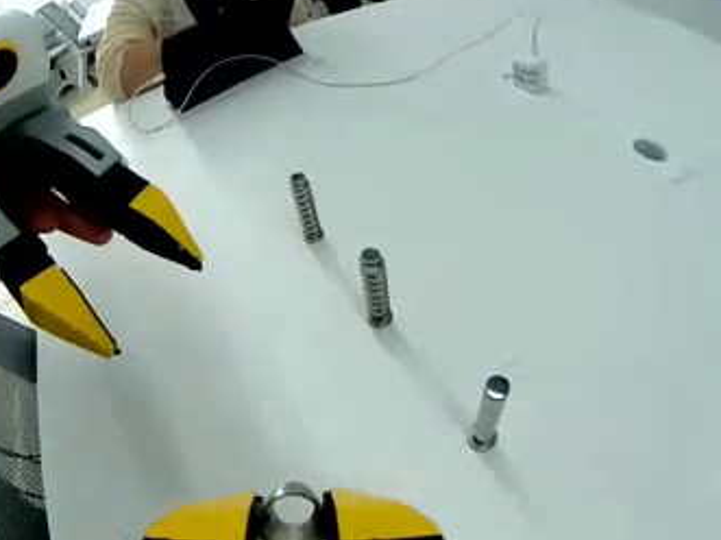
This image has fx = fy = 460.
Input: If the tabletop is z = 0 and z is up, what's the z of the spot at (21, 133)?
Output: It's 18.2 centimeters up.
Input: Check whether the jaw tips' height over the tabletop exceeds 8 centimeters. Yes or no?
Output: yes
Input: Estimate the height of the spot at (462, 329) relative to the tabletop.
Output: It's 0.0 centimeters up.
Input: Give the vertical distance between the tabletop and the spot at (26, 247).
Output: Its height is 14.9 centimeters.
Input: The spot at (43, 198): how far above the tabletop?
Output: Its height is 14.3 centimeters.
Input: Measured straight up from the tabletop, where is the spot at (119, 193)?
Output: It's 13.7 centimeters up.
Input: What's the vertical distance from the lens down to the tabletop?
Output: The camera is at 23.7 centimeters.
